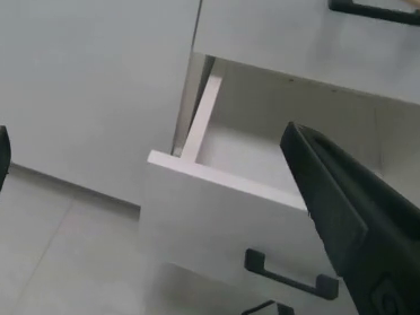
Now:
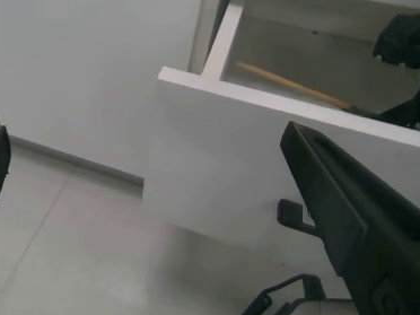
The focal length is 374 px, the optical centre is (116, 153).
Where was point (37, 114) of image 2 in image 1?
[44, 150]
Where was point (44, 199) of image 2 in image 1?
[49, 222]
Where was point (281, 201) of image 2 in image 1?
[248, 251]
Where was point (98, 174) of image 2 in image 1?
[99, 199]
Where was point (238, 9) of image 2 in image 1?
[218, 80]
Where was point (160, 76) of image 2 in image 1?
[149, 160]
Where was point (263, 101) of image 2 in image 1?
[228, 182]
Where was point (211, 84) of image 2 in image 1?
[189, 167]
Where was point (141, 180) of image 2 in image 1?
[138, 207]
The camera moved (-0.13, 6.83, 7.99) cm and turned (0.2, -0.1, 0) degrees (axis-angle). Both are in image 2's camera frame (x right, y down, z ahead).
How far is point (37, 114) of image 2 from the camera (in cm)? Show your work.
In image 1: (44, 150)
Lens distortion: small
Corrected for the turn = (44, 150) rotated by (-0.2, 0.1, 0) degrees = (45, 151)
Shift in y = 151 − 114 = 37 px
Pixels from centre = 151 − 153 = -2 px
Depth = (focal length × move down − pixels from centre × move ahead) / shift = (374 × 6.83 − (-2) × 7.99) / 37 = (2554.42 − (-15.98)) / 37 = 2570.4 / 37 = 69.5 cm
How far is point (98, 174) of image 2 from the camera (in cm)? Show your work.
In image 1: (99, 199)
Lens distortion: small
Corrected for the turn = (99, 199) rotated by (-0.2, 0.1, 0) degrees = (100, 200)
Shift in y = 200 − 174 = 26 px
Pixels from centre = 200 − 153 = 47 px
Depth = (focal length × move down − pixels from centre × move ahead) / shift = (374 × 6.83 − 47 × 7.99) / 26 = (2554.42 − 375.53) / 26 = 2178.89 / 26 = 83.8 cm
